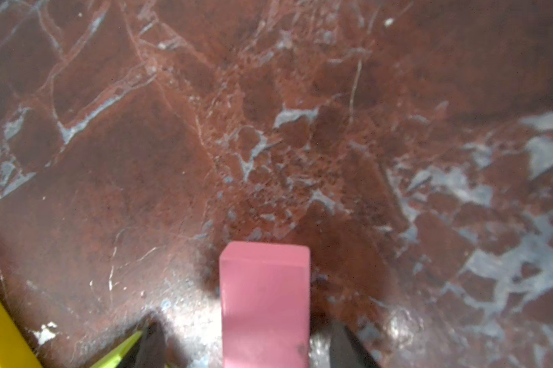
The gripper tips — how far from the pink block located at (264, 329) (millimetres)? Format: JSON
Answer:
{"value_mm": 6}
